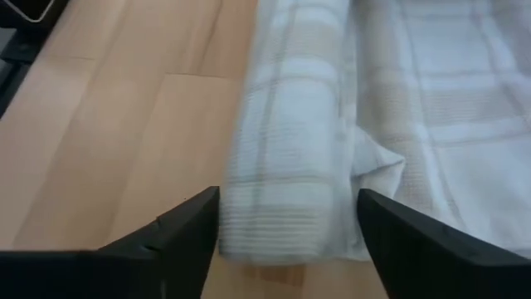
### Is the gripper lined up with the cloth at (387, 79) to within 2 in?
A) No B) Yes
A

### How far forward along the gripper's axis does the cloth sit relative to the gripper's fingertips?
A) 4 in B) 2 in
B

